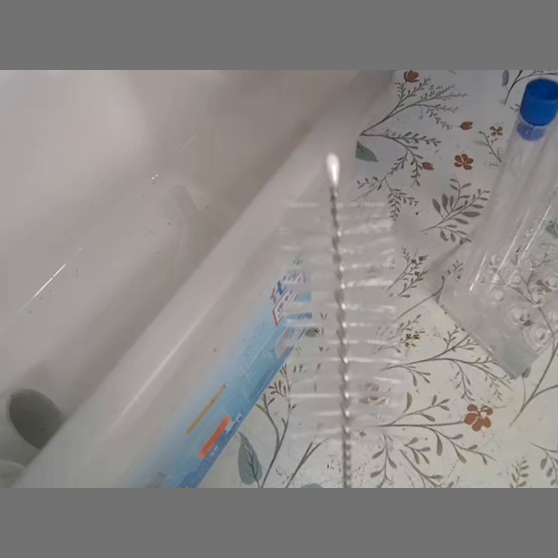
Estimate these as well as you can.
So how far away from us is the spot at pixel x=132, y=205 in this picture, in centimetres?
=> 40
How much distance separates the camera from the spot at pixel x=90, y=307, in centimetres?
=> 36
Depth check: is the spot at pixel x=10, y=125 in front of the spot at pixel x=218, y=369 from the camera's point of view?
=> No.
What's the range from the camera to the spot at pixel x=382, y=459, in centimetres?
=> 27
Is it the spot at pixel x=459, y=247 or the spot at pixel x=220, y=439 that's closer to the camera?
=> spot at pixel x=220, y=439
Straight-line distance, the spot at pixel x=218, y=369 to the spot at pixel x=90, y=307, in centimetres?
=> 19
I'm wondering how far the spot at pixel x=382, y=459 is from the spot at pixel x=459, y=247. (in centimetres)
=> 17
